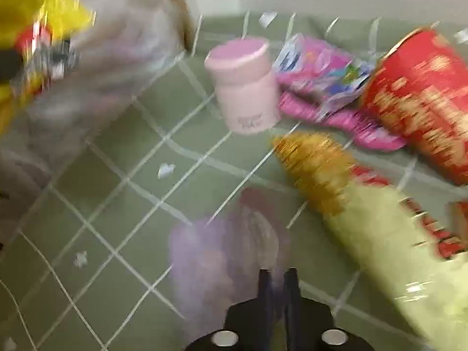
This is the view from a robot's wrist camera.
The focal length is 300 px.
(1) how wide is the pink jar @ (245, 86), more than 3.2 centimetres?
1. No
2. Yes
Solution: 2. Yes
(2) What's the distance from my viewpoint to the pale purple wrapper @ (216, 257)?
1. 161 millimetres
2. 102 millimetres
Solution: 1. 161 millimetres
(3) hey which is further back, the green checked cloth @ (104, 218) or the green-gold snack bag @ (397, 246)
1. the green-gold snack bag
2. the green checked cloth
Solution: 2. the green checked cloth
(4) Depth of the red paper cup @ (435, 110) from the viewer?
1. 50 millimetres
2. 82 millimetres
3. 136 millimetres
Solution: 3. 136 millimetres
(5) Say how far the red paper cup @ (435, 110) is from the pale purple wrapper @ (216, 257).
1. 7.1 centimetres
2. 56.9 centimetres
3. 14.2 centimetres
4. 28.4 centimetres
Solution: 3. 14.2 centimetres
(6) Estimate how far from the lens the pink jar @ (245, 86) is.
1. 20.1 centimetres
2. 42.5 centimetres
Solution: 1. 20.1 centimetres
